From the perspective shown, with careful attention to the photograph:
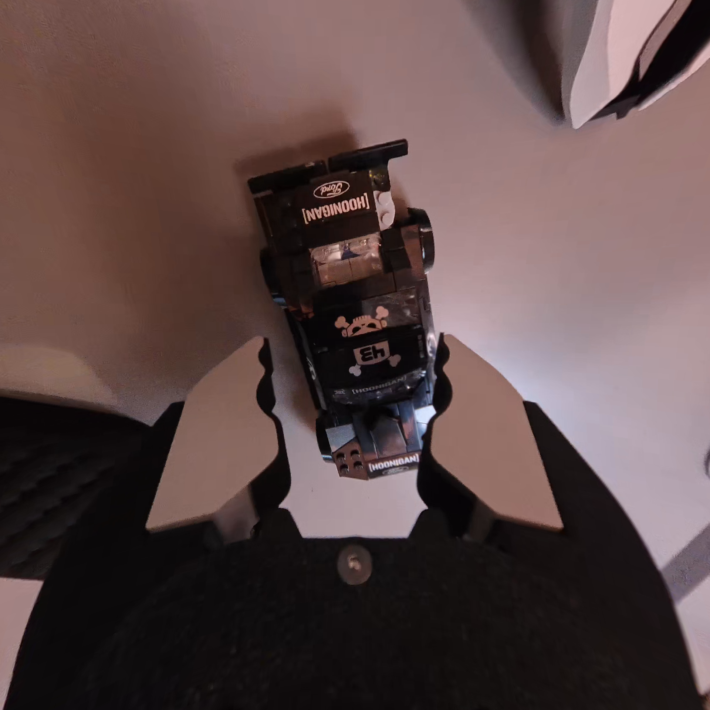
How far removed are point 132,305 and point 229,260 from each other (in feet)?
0.195

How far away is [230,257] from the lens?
15.5cm

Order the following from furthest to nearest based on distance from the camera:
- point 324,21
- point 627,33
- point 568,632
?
point 324,21 > point 627,33 > point 568,632

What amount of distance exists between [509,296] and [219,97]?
0.566 feet

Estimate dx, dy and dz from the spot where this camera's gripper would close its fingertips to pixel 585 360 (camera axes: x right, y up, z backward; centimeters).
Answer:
(14.3, -1.2, -4.0)

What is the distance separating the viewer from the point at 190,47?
12.6cm

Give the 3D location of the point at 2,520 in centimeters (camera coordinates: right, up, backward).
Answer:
(-20.9, -9.8, -17.6)

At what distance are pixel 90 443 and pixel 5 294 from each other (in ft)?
0.290

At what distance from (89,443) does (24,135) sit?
0.152 metres

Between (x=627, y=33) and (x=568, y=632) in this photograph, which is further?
(x=627, y=33)

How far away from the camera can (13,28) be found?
12.1cm

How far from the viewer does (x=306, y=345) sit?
13.5 centimetres

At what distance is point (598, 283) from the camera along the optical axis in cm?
16.9

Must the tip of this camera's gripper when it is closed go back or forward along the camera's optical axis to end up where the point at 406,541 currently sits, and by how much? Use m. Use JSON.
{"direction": "back", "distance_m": 0.092}

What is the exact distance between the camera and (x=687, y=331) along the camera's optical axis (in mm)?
181

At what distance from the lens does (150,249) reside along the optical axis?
0.497ft

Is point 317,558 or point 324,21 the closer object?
point 317,558

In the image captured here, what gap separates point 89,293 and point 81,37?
0.353 feet

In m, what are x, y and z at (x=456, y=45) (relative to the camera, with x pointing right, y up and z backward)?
(0.044, 0.135, -0.130)

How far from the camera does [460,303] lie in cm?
16.9

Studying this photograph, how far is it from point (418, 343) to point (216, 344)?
0.113 m

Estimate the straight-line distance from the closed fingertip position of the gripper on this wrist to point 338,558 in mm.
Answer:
103

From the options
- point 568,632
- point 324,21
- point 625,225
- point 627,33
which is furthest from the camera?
point 625,225

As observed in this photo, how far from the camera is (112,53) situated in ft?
0.411

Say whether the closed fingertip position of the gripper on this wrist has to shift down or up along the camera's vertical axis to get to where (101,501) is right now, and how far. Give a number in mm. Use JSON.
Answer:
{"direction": "down", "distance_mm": 39}

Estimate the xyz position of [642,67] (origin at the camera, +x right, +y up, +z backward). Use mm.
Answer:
(129, 129, -134)
